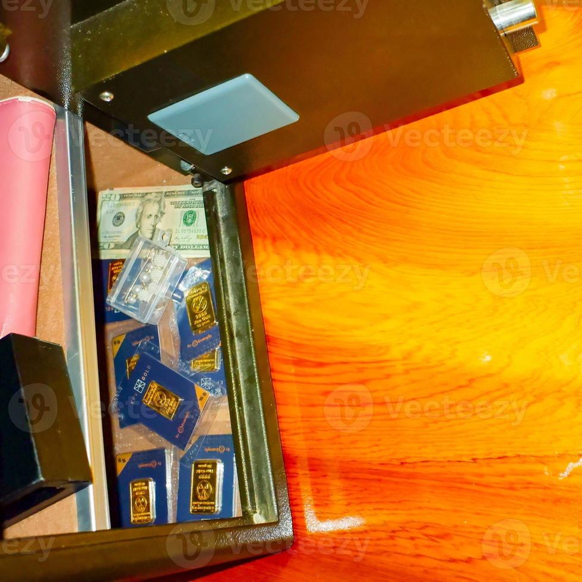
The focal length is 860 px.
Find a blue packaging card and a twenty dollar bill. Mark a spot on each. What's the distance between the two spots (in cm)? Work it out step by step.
Blue packaging card: pixel (161, 399), depth ≈ 95.1 cm
Twenty dollar bill: pixel (152, 220), depth ≈ 97.8 cm
Difference in the image plane ≈ 20.1 cm
Depth difference = 97.8 − 95.1 = 2.7 cm
Total distance = √(difference in the image plane² + depth difference²) = √(20.1² + 2.7²) = 20.3 cm
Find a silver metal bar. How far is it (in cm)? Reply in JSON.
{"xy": [79, 312], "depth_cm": 77.7}
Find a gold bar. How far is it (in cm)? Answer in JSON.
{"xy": [200, 308], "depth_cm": 93.6}
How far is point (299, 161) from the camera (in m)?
0.873
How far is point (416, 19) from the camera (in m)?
0.667
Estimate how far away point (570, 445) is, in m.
0.731
